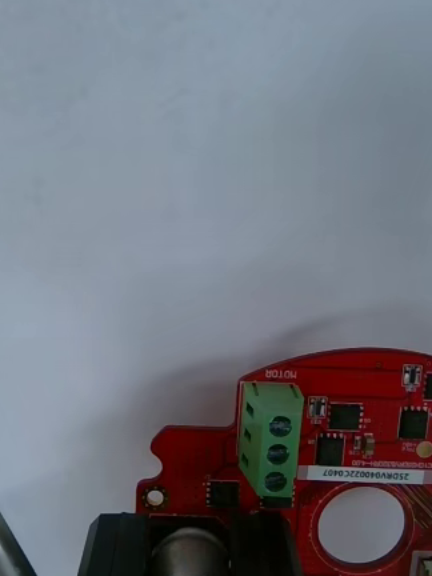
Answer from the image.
Operator: What is the distance between the camera and the spot at pixel (320,451) in m? No need to be exact. Format: JSON
Robot: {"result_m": 0.11}
Operator: Camera distance of the round red circuit board near (380,474) in m? No need to be exact. Format: JSON
Robot: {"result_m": 0.11}
Operator: Tell me the distance between the camera and the spot at pixel (60,134). Report lengths in m. No need to be exact. Format: JSON
Robot: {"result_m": 0.10}
Operator: Which is the more distant of the spot at pixel (250,103) and the spot at pixel (67,460)? Format: JSON
Robot: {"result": "spot at pixel (67,460)"}
Operator: Work out how far the spot at pixel (163,290) is from the camera's viewpoint. Report lengths in m. No need to be exact. Format: JSON
Robot: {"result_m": 0.12}
Operator: Give the depth of the spot at pixel (215,127) relative to the camera. Report lengths in m. No need to be exact. Format: JSON
Robot: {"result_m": 0.11}
